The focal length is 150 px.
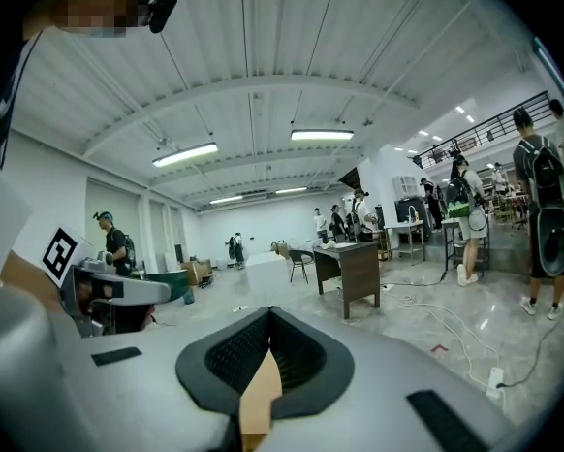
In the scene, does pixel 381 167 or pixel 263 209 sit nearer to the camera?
pixel 381 167

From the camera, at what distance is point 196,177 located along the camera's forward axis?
10.953 ft

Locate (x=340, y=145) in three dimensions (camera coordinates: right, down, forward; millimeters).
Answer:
(1340, -1829, 2992)

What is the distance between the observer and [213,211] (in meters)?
4.602

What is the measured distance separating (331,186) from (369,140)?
2.276m

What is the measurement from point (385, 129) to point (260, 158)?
2858 millimetres

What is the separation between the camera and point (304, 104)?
1883mm

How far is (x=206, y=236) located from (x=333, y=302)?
14.242ft

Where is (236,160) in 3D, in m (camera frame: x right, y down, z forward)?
(-1.000, -1.494, 3.058)

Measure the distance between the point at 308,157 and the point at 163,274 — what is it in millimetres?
4063

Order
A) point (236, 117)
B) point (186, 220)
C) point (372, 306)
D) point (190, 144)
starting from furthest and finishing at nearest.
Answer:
1. point (186, 220)
2. point (190, 144)
3. point (236, 117)
4. point (372, 306)

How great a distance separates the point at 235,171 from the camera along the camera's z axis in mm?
3622

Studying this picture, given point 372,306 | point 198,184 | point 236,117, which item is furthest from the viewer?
point 198,184

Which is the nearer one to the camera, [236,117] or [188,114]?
[188,114]

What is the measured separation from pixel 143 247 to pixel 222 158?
9.050ft

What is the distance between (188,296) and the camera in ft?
7.316

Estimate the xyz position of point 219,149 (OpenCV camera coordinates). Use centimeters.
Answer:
(-122.6, -154.4, 258.9)

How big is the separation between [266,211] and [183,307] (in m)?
3.645

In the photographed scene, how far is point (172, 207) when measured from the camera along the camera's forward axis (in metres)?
3.935

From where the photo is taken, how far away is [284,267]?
2.525m

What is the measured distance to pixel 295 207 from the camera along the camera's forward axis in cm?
502.1

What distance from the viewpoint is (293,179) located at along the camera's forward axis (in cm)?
474.1

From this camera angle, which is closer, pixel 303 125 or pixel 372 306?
pixel 372 306
